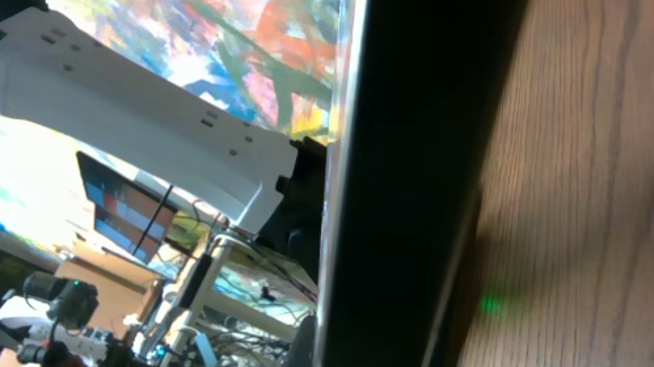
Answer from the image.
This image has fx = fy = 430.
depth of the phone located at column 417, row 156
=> Looks like 4.6 centimeters.
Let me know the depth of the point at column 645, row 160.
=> The camera is 25.6 centimeters from the point at column 645, row 160.
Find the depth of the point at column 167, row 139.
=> Close to 27.0 centimeters.
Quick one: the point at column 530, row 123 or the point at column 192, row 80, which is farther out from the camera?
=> The farther one is the point at column 192, row 80.
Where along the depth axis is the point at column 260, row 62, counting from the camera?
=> The depth is 103.9 centimeters.
